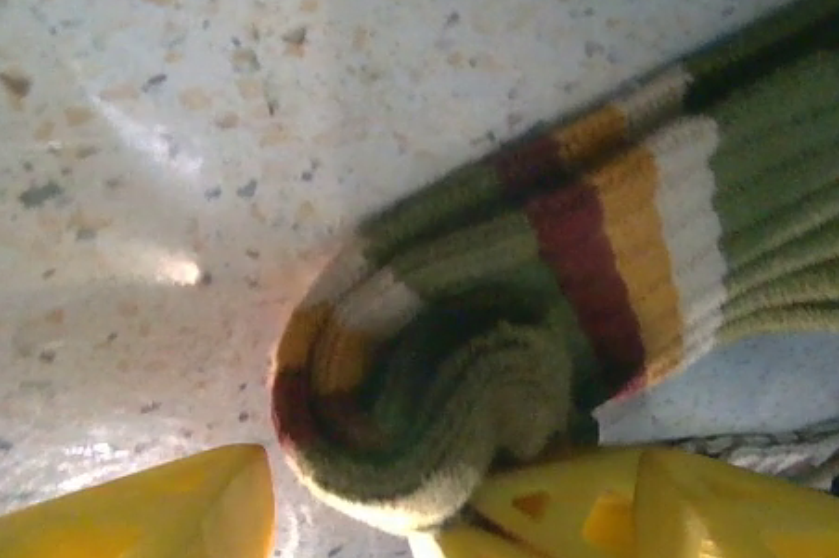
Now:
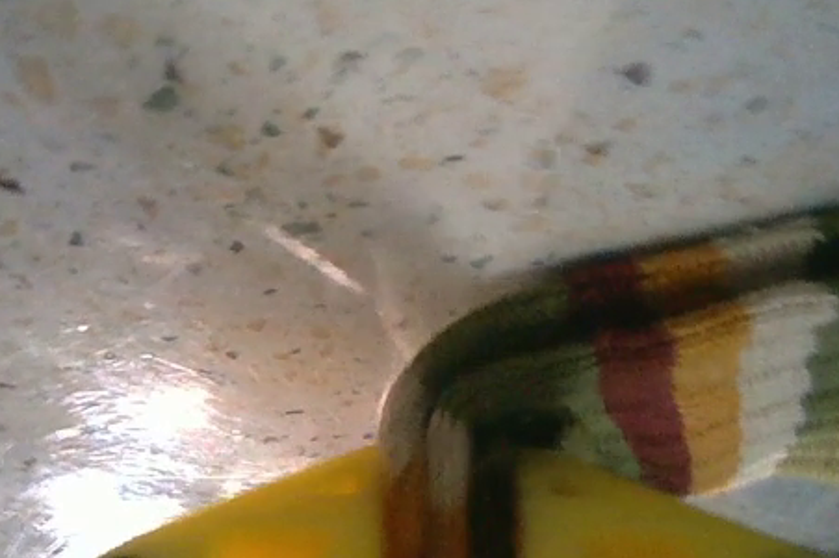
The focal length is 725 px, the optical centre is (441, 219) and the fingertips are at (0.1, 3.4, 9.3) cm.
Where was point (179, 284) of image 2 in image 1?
out of view
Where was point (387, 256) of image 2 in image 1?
[148, 203]
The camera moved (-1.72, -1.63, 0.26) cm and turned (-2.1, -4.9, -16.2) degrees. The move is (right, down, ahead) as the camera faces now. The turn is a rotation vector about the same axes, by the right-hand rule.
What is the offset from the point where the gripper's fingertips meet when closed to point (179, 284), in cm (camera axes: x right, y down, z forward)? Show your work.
In image 1: out of view, so can't triangulate
Depth ≈ 7.7 cm
Right of the camera = (x - centre x) * depth / focal length = (179 - 441) * 7.7 / 725 = -2.8 cm
Down from the camera = (y - centre y) * depth / focal length = (284 - 219) * 7.7 / 725 = 0.7 cm
Offset = (right, down, depth) - fingertips = (-2.8, 0.7, 7.7) - (0.1, 3.4, 9.3) = (-2.9, -2.7, -1.6) cm
Is that point where the fingertips would close? no
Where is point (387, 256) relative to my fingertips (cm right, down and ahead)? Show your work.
In image 1: (148, 203)
Lens distortion: small
With the camera's turn undone = (148, 203) rotated by (2.1, 4.9, 16.2) degrees = (235, 107)
Shift in x = 235 - 387 = -152 px
Pixels from centre = 235 - 441 = -206 px
Depth = (focal length * move right - pixels from centre * move ahead) / shift = (725 * (-1.72) - (-206) * 0.26) / (-152) = (-1247 - (-53.56)) / (-152) = -1193.44 / (-152) = 7.9 cm
Right of the camera = (x - centre x) * depth / focal length = (387 - 441) * 7.9 / 725 = -0.6 cm
Down from the camera = (y - centre y) * depth / focal length = (256 - 219) * 7.9 / 725 = 0.4 cm
Offset = (right, down, depth) - fingertips = (-0.6, 0.4, 7.9) - (0.1, 3.4, 9.3) = (-0.7, -3.0, -1.4) cm
Is that point where the fingertips would close? no
